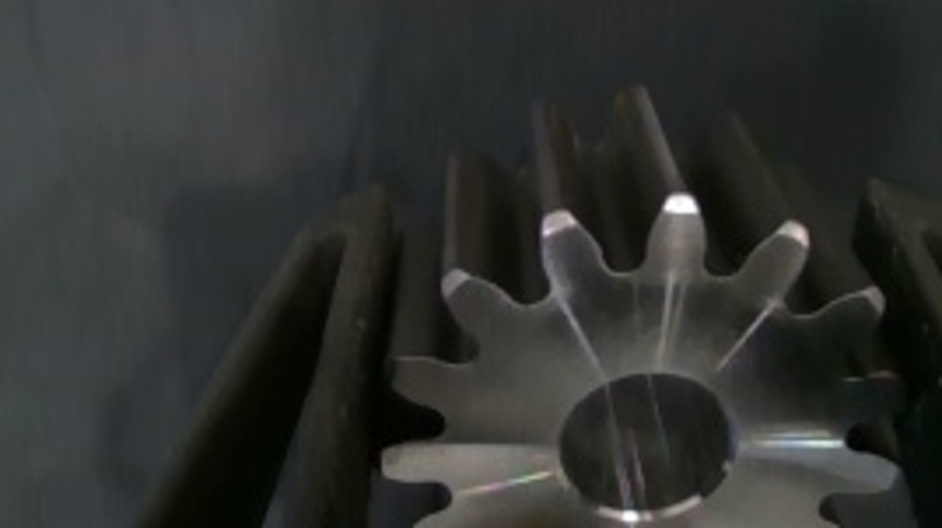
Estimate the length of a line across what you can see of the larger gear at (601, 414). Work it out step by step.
Real span ≈ 3.9 cm
Endpoints: (442, 414), (884, 414)
Span in the image = 884 - 442 = 442 px
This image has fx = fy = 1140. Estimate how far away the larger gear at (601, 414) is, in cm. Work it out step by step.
Depth = focal length * real span / span in the image = 1140 * 3.9 / 442 = 10.1 cm
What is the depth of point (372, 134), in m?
0.156
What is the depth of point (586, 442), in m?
0.103
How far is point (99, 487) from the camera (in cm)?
17.7
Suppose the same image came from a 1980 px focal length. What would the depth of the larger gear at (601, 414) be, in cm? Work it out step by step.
Depth = focal length * real span / span in the image = 1980 * 3.9 / 442 = 17.5 cm
